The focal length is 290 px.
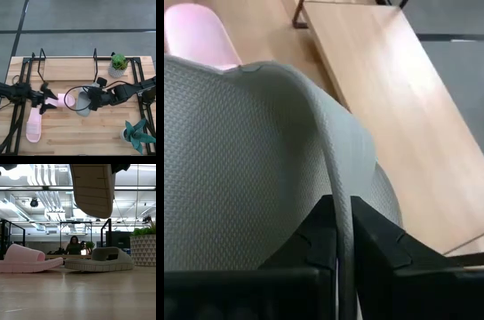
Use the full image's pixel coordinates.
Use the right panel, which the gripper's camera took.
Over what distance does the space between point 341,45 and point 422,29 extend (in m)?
1.92

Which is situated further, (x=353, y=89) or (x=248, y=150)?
(x=353, y=89)

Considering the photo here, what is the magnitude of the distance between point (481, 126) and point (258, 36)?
1.78 metres

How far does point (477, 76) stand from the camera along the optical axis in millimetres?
2059

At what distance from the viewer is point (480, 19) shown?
2.41 meters

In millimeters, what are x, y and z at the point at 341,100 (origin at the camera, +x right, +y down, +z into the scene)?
(23, -79, 388)

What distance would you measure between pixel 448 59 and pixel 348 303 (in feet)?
7.39

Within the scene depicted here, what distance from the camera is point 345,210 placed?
3.34 inches

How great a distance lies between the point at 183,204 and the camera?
5.21 inches

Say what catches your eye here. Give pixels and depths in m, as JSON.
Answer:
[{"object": "grey slide", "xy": [170, 160], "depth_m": 0.132}]

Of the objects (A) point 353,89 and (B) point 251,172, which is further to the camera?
(A) point 353,89

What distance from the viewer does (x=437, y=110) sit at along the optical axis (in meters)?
0.44

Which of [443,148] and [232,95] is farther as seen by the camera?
[443,148]

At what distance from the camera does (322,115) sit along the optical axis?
0.10 m

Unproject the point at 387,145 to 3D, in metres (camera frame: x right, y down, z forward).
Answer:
(0.082, -0.019, 0.375)

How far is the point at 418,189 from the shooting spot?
365 millimetres

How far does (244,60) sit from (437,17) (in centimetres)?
224.4

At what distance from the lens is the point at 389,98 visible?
1.351 feet
